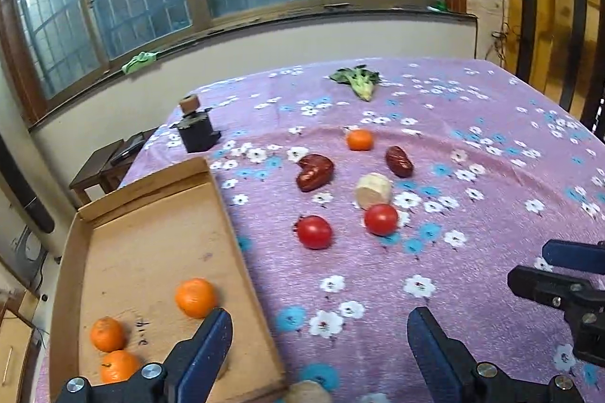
If the photo is flipped horizontally, on which side of the orange at pixel (195, 296) would the green leafy vegetable at pixel (363, 79) appear: left or right? -> Left.
To approach the orange at pixel (195, 296) from the side facing the green leafy vegetable at pixel (363, 79), do I come in from the right or left, in the camera view? -> Right.
Would a gripper nudging the shallow brown cardboard box at pixel (161, 230) straight to the image's closest side edge push it right or left? -> Left.
